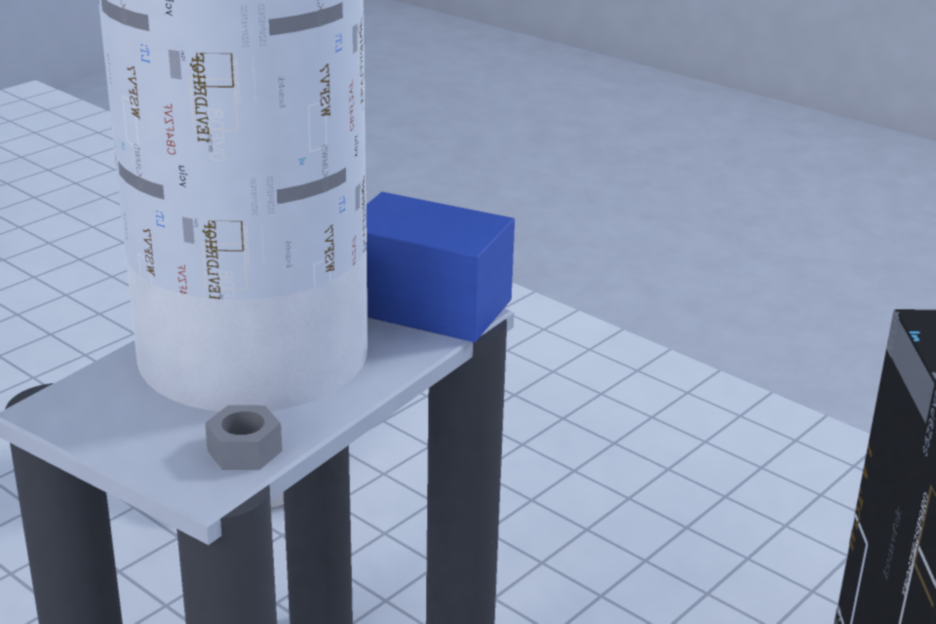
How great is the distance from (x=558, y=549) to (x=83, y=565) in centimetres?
27.4

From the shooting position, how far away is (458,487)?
0.516m

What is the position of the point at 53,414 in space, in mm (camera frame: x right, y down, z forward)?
(-128, 32, 439)

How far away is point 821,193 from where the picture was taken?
2928 mm

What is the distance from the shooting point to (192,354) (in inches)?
17.11

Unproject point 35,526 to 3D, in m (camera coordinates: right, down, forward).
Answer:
(-0.137, 0.068, 0.452)

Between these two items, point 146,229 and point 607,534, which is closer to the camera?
point 146,229

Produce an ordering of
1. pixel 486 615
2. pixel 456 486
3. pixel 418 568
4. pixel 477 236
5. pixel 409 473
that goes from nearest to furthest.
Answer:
1. pixel 477 236
2. pixel 456 486
3. pixel 486 615
4. pixel 418 568
5. pixel 409 473

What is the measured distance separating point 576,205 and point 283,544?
7.287 feet

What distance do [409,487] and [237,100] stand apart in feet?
1.170

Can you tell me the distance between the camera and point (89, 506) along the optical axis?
0.453 metres

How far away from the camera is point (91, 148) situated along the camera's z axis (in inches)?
42.83

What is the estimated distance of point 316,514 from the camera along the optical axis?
0.573 metres

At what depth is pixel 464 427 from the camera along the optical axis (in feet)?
1.649

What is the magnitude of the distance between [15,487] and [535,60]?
3.016 m

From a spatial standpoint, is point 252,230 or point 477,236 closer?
point 252,230

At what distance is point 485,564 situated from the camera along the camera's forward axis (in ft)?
1.759
